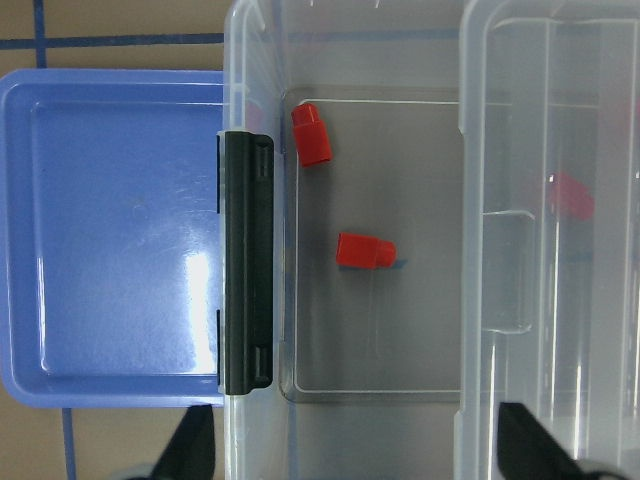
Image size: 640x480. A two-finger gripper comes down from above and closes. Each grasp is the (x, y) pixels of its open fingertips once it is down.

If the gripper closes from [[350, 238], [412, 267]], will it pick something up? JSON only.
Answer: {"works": false, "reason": "finger_hits_object"}

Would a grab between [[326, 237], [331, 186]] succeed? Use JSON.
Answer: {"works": false, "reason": "slips"}

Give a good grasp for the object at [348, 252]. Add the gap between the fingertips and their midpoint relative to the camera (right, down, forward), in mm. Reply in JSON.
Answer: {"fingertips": [[362, 275], [368, 224]], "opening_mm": 52, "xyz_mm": [42, 11, 475]}

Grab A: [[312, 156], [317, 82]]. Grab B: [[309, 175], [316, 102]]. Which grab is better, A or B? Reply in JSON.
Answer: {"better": "B", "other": "finger_hits_object"}

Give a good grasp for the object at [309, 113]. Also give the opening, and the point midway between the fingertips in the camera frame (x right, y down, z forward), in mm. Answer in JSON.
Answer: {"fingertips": [[284, 143], [335, 131]], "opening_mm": 53, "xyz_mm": [-14, -103, 465]}

